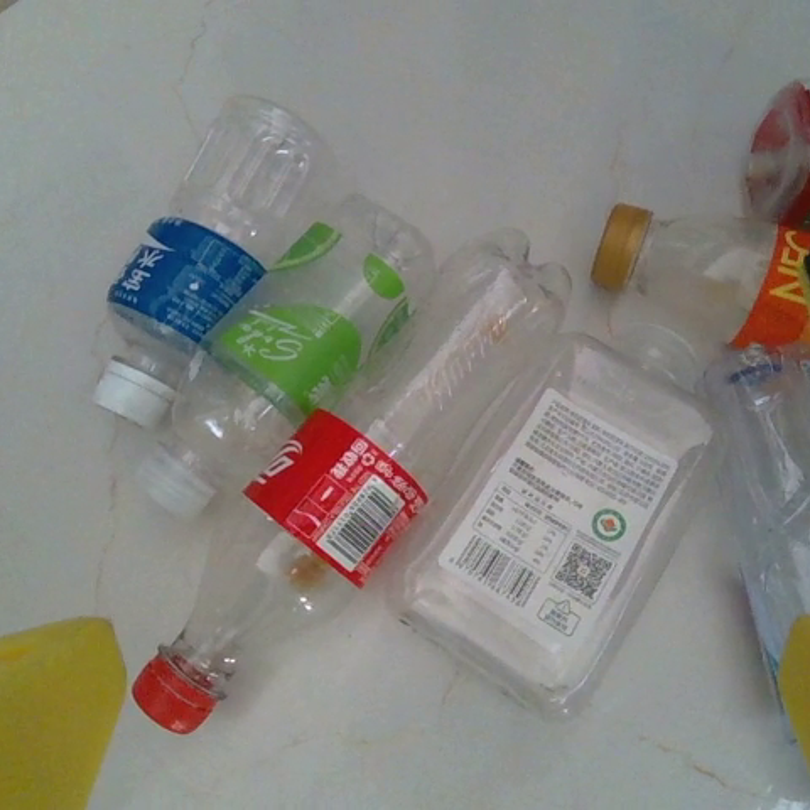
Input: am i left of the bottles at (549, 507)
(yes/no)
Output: yes
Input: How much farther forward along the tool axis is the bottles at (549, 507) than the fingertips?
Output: 14.4 centimeters
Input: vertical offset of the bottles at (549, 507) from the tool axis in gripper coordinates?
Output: 7.4 centimeters down
